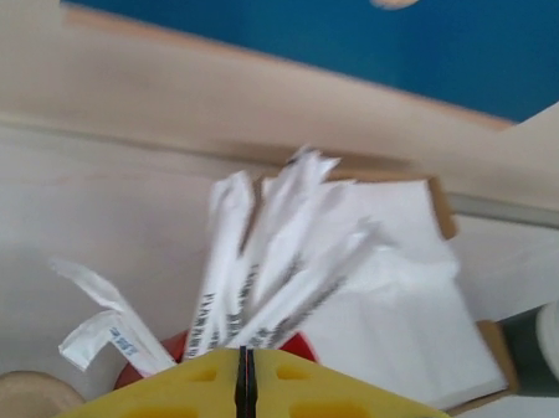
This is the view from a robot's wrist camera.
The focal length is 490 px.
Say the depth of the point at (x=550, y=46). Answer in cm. 37
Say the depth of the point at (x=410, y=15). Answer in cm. 32
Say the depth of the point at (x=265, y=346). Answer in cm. 27
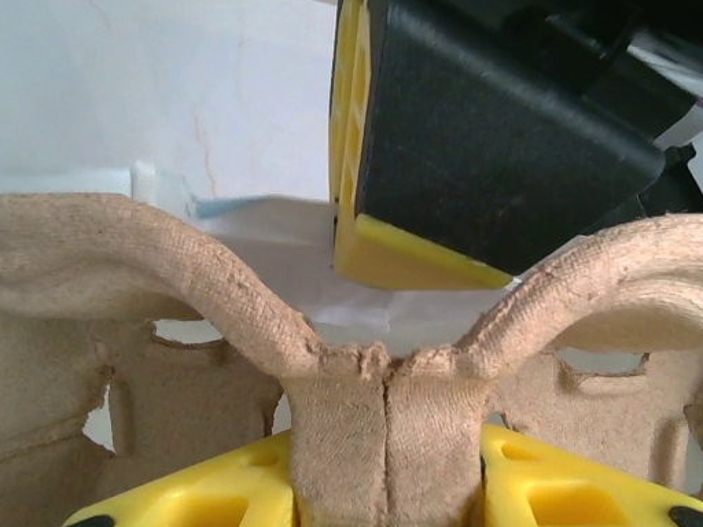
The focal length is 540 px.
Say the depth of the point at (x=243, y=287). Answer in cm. 7
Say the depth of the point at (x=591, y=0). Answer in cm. 8
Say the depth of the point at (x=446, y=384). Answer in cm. 7
